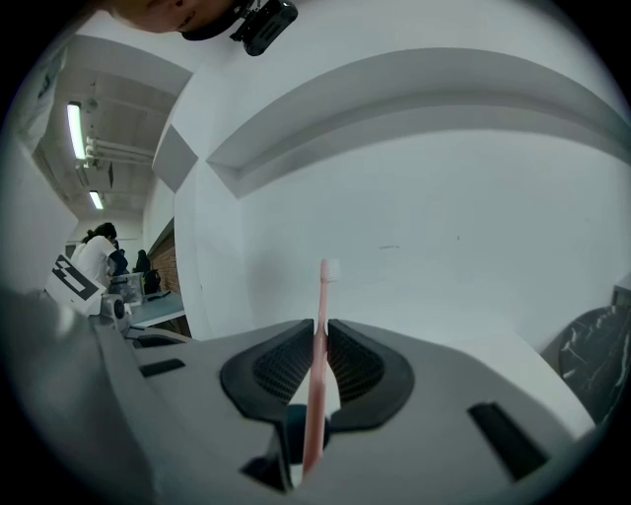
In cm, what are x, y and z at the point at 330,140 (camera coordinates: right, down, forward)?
(3.4, -33.0, 39.6)

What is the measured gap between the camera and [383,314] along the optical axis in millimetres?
369

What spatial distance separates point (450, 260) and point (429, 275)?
0.205ft

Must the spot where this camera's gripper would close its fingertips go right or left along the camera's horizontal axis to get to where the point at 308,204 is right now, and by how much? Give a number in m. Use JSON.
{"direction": "left", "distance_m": 0.029}

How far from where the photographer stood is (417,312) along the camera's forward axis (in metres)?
0.33

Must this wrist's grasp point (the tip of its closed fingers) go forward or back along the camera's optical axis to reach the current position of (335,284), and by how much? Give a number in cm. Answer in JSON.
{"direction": "forward", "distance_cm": 32.0}

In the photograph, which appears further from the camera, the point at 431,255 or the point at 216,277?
the point at 216,277

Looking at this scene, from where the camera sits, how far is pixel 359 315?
0.40 m

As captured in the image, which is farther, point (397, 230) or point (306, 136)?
point (306, 136)

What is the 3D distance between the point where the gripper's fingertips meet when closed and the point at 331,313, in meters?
0.36

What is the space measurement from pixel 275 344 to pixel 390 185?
15.71 inches

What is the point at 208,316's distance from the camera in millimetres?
458

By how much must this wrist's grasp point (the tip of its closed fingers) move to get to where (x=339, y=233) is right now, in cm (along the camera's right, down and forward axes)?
(6.3, -9.5, 30.5)

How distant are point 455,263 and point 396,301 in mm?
176

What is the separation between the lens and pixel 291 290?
0.50 metres

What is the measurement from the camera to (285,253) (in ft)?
1.64

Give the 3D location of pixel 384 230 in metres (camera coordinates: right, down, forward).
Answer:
(0.163, -0.046, 0.358)

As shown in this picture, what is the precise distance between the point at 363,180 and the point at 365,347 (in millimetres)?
394

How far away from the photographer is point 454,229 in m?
0.28

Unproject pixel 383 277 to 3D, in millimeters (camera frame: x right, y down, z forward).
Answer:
(165, 76, 367)

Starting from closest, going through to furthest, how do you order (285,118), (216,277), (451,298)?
(451,298) < (285,118) < (216,277)

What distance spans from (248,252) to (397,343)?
0.63m

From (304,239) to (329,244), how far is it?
3.46 inches

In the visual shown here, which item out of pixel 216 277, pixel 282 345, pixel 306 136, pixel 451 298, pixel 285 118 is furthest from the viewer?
pixel 216 277

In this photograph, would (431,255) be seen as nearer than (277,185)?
Yes

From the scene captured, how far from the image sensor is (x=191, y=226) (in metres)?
0.46

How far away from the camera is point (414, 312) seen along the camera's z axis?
33.2cm
